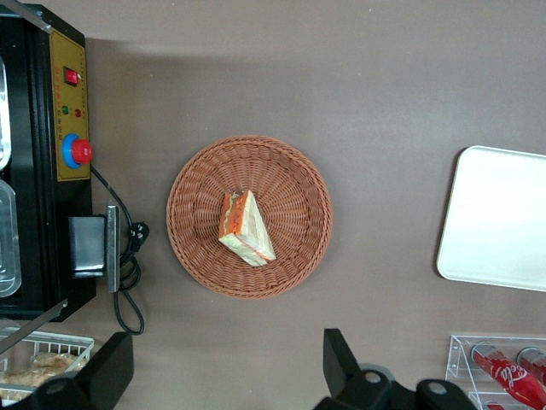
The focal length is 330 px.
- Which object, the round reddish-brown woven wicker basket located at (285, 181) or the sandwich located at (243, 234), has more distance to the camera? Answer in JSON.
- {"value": "round reddish-brown woven wicker basket"}
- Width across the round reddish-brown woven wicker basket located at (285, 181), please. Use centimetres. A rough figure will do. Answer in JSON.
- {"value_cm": 29}
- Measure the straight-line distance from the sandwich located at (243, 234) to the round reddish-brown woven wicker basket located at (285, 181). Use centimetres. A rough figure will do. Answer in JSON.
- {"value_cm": 16}
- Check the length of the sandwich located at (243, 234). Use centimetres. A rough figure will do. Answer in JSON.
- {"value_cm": 14}
